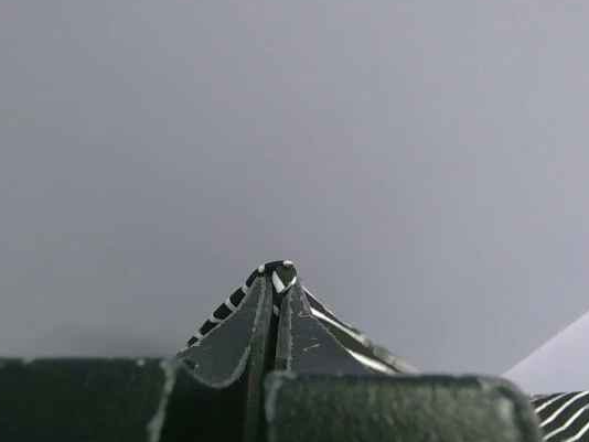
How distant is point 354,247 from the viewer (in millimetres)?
400

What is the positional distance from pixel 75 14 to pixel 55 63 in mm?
32

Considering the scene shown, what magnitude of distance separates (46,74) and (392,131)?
0.242m

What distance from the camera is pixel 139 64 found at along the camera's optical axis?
276 millimetres

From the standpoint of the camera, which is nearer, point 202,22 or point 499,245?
point 202,22

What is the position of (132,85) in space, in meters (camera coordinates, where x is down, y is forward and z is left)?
(-0.087, 0.279, 0.103)

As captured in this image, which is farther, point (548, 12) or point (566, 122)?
point (566, 122)

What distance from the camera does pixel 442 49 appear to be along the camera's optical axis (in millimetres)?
307

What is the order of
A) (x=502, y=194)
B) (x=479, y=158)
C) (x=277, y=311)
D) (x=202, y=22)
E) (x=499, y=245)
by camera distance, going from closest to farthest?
(x=277, y=311) < (x=202, y=22) < (x=479, y=158) < (x=502, y=194) < (x=499, y=245)

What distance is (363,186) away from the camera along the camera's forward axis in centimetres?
36.3

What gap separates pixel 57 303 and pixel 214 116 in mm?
194

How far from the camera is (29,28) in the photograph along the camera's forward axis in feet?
0.862

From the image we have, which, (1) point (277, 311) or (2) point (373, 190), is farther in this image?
(2) point (373, 190)

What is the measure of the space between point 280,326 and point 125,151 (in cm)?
23.3

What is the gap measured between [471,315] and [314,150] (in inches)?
14.18

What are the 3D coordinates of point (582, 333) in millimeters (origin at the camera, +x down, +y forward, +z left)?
(190, 711, -487)

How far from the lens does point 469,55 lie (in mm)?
317

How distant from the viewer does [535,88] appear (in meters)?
0.358

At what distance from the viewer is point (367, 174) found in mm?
357

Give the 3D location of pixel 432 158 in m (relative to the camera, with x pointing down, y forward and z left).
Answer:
(-0.054, 0.370, -0.118)

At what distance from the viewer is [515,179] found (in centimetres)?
42.1

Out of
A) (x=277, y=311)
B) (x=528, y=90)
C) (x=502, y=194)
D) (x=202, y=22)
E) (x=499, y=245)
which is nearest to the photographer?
(x=277, y=311)

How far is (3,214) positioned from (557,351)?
0.817m
